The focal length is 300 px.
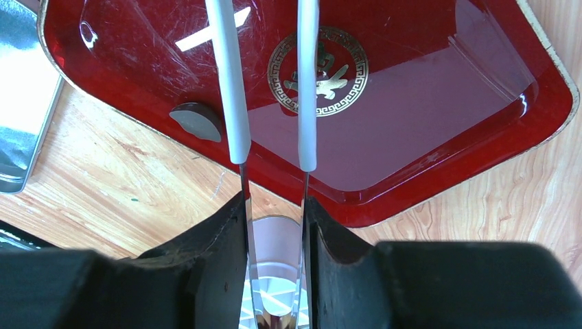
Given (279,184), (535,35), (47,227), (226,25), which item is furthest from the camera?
(47,227)

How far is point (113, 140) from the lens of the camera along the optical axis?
8.19 inches

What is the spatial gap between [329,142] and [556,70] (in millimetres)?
128

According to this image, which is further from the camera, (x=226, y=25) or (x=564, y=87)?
(x=564, y=87)

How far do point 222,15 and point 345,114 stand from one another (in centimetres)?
10.2

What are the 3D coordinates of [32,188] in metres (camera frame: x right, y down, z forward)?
(-0.223, 0.023, 0.254)

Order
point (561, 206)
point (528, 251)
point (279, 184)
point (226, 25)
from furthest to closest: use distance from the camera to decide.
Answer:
1. point (561, 206)
2. point (279, 184)
3. point (226, 25)
4. point (528, 251)

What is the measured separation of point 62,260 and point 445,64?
17.7 centimetres

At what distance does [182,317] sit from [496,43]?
179 millimetres

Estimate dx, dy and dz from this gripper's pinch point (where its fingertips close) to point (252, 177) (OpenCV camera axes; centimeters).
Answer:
(-1.9, -0.7, 5.9)

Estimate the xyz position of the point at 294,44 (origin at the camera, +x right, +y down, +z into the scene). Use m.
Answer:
(0.003, -0.061, 0.151)

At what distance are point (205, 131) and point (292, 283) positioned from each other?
141mm

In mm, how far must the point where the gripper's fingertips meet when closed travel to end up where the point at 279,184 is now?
70

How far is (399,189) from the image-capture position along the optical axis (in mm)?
231

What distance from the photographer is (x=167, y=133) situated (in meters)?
0.18

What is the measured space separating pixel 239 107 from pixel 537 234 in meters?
0.31

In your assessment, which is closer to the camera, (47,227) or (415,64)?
(415,64)

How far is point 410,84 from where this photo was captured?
16.6 centimetres

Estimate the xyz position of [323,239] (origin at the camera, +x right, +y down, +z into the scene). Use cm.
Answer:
(1.0, 2.2, 8.5)

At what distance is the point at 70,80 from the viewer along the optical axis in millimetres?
150

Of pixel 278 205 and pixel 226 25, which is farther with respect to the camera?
pixel 278 205

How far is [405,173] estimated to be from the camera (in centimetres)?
22.0

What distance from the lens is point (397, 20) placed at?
141 mm

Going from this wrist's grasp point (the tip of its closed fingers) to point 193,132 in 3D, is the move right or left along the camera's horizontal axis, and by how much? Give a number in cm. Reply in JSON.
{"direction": "left", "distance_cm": 5.3}

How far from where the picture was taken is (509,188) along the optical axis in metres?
0.23

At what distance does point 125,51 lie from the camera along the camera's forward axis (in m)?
0.16

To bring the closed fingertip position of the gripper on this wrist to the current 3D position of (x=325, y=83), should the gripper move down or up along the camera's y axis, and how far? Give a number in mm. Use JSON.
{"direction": "up", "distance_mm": 63}
